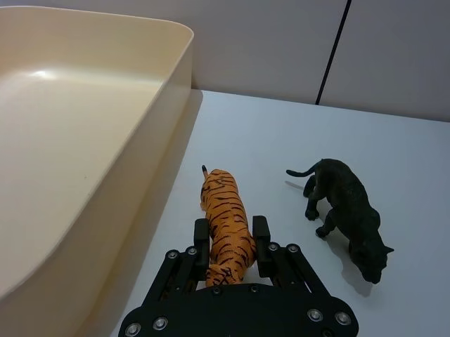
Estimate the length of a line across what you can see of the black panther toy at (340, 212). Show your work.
Real span: about 8.8 cm
Edge pixels: (314, 164), (378, 281)
Apparent span = sqrt((378 - 314)^2 + (281 - 164)^2) = 133 px
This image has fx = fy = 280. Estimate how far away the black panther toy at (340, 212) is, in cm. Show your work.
Depth = focal length * real span / apparent span = 280 * 8.8 / 133 = 18.5 cm
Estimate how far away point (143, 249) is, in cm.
20.9
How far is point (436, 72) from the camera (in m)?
0.32
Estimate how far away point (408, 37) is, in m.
0.30
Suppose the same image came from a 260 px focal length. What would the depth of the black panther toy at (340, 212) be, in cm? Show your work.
Depth = focal length * real span / apparent span = 260 * 8.8 / 133 = 17.2 cm
